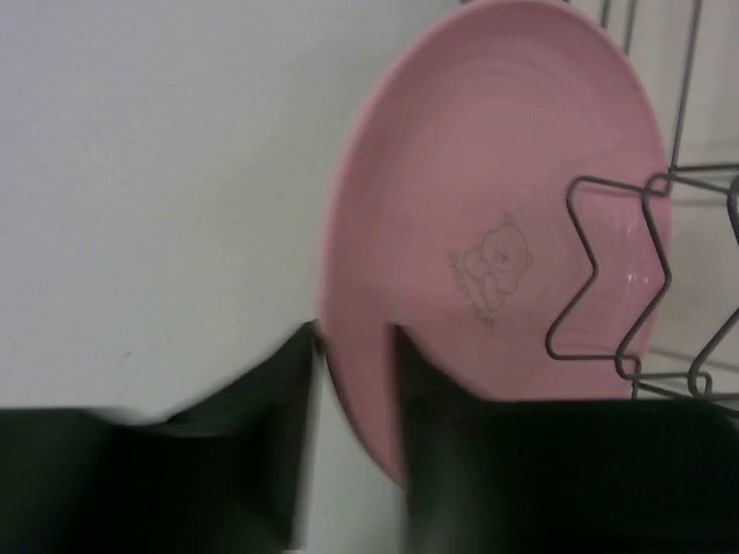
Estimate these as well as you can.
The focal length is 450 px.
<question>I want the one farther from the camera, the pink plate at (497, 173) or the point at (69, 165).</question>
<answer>point at (69, 165)</answer>
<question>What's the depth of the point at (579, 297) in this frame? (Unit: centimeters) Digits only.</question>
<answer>21.3</answer>
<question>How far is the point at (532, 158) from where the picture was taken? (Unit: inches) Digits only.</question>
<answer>7.4</answer>
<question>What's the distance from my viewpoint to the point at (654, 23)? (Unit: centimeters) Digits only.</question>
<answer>25.6</answer>
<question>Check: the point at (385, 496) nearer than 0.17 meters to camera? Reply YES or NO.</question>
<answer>NO</answer>
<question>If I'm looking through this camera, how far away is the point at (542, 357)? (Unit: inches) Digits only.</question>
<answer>8.2</answer>
